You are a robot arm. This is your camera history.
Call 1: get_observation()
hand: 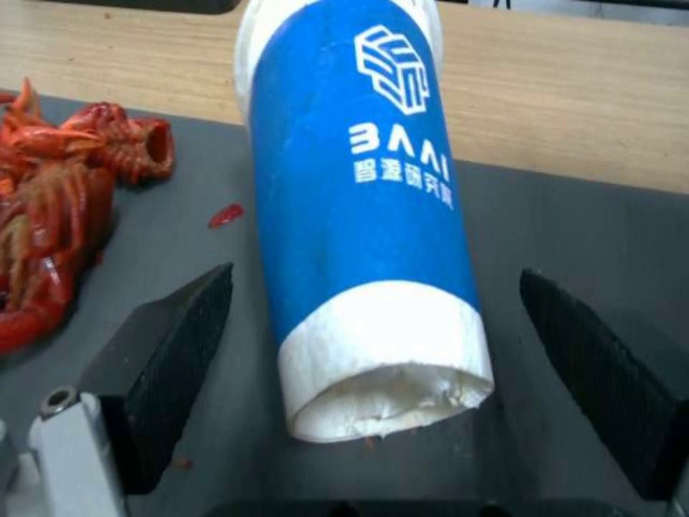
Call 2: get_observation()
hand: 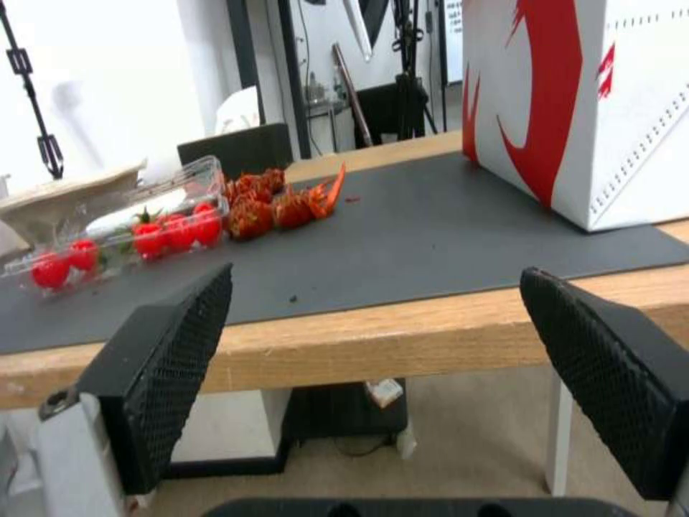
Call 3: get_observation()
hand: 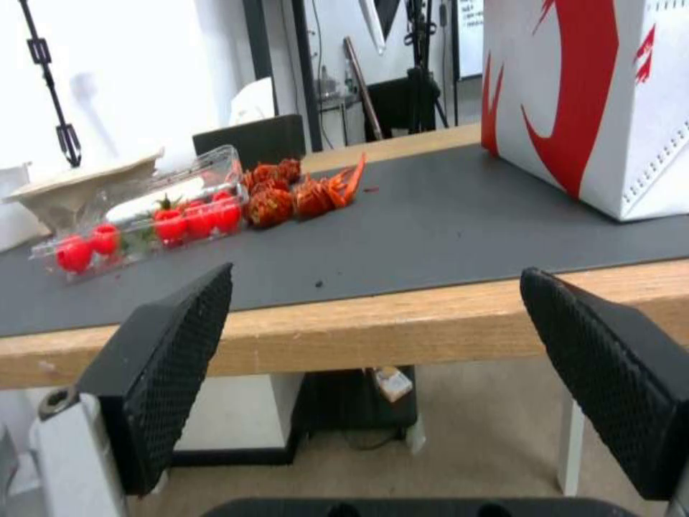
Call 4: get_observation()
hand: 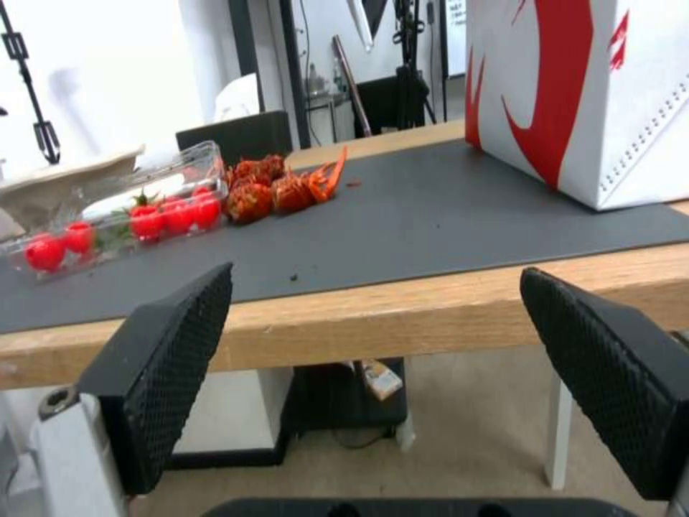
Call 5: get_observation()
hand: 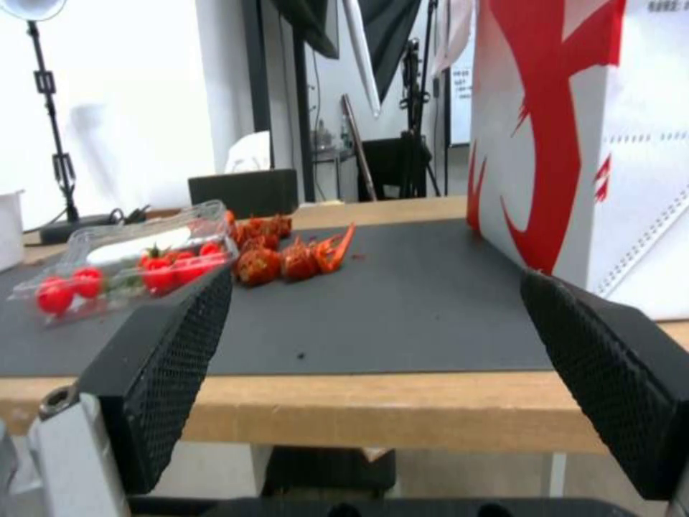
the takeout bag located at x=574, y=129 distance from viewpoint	0.240 m
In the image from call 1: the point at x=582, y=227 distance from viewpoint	0.177 m
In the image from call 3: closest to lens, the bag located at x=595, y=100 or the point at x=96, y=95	The bag located at x=595, y=100
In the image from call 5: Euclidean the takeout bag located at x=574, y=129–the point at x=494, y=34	0.133 m
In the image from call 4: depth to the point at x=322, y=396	1.290 m
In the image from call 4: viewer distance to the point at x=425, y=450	1.114 m
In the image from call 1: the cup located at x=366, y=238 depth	0.092 m
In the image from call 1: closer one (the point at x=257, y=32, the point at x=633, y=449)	The point at x=633, y=449
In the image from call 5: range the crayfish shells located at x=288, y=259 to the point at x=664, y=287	0.314 m
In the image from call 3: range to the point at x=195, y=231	0.377 m
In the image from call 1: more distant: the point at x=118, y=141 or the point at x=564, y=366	The point at x=118, y=141
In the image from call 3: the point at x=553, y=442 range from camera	1.069 m
